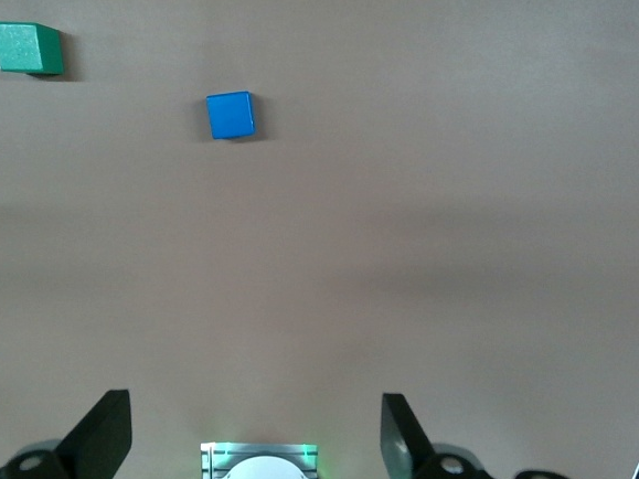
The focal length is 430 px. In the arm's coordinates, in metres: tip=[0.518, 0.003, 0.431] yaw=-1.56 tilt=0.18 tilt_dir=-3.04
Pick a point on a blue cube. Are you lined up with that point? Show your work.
Blue cube: at (231, 113)
Where the gripper would land: (271, 198)
Gap right in the picture: about -0.045 m
Gap up in the picture: about 0.109 m
Picture right, in the arm's axes = (cos(yaw), sin(yaw)) = (cos(-1.56), sin(-1.56)) = (0.011, -1.000)
Picture up, in the arm's axes = (-sin(yaw), cos(yaw)) = (1.000, 0.011)
Move = gap right * picture right + gap up * picture up = -0.045 * (0.011, -1.000) + 0.109 * (1.000, 0.011) = (0.109, 0.046) m
Target = tip + move = (0.518, 0.003) + (0.109, 0.046) = (0.627, 0.049) m
Length of the move = sqrt(0.109^2 + 0.046^2) = 0.118 m
Lined up (within 0.02 m)? 0.118 >= 0.02, so no
